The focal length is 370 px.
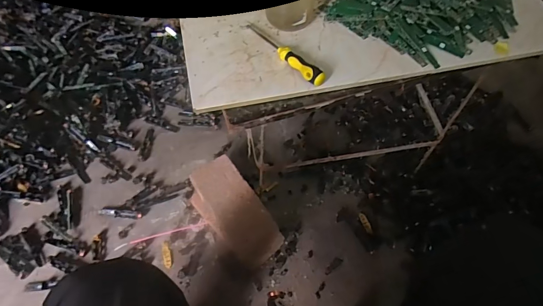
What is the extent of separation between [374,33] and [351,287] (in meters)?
0.51

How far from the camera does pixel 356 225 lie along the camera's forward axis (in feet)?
2.76

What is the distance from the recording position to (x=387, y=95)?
1012 millimetres

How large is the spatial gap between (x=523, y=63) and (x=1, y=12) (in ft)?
4.95

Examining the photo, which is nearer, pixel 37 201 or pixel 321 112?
pixel 37 201

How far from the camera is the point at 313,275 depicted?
0.79 m

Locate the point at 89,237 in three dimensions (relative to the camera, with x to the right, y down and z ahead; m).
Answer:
(-0.399, 0.185, 0.804)

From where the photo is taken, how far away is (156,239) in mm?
817

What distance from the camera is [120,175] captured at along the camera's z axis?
885mm

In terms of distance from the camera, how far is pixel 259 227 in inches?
29.75

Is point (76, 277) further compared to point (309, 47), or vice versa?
point (309, 47)

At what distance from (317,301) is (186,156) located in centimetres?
46.6

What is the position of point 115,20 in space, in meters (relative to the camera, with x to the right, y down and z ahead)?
(-0.477, -0.402, 1.116)

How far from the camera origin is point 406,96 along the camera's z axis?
1.00 metres

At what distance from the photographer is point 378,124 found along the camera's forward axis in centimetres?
98.7

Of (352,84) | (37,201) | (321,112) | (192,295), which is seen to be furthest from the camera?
(321,112)

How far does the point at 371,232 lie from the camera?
831 millimetres

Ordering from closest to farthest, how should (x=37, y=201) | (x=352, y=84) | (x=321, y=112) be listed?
(x=352, y=84), (x=37, y=201), (x=321, y=112)

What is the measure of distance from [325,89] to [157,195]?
21.20 inches

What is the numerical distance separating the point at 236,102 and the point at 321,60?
141 mm

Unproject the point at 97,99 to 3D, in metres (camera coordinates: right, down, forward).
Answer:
(-0.445, -0.137, 0.936)

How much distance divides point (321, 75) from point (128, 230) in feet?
1.92

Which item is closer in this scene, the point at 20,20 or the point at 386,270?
the point at 386,270
